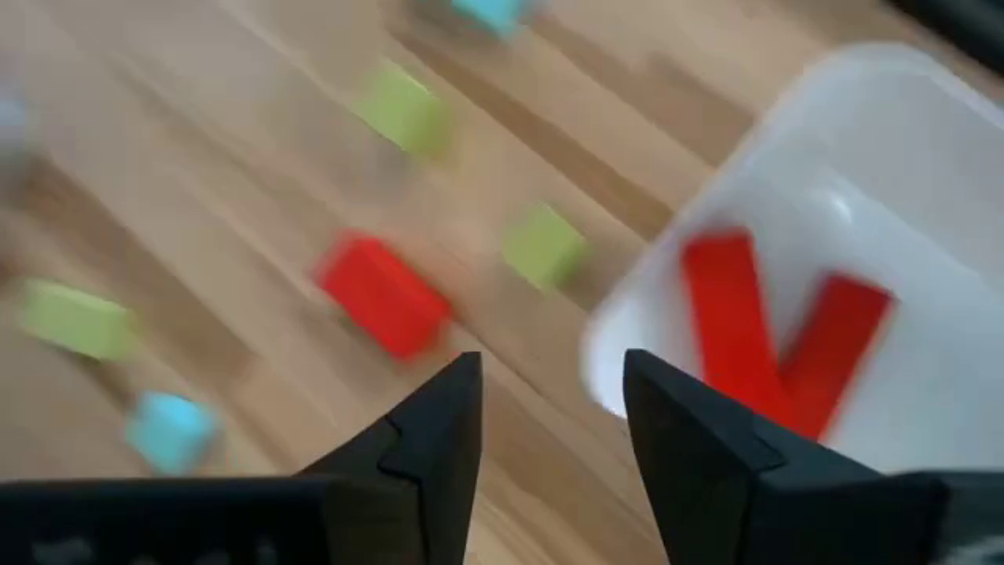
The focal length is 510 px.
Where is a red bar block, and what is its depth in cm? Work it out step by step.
Pixel: (844, 319)
Edges: (795, 413), (863, 282)
Span in the image = √((863 − 795)² + (413 − 282)²) = 148 px
True span ≈ 6.4 cm
Depth = focal length × true span ÷ span in the image = 510 × 6.4 ÷ 148 = 22.1 cm
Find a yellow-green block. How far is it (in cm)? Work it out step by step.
Pixel: (71, 319)
Edges: (23, 303), (132, 339)
Span in the image = √((132 − 23)² + (339 − 303)²) = 115 px
True span ≈ 6.4 cm
Depth = focal length × true span ÷ span in the image = 510 × 6.4 ÷ 115 = 28.4 cm
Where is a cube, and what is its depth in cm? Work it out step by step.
Pixel: (545, 244)
Edges: (521, 274), (568, 223)
Span in the image = √((568 − 521)² + (274 − 223)²) = 69 px
True span ≈ 3.0 cm
Depth = focal length × true span ÷ span in the image = 510 × 3.0 ÷ 69 = 22.2 cm
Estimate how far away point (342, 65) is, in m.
0.27
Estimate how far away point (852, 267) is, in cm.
22.7
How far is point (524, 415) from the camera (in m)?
0.27
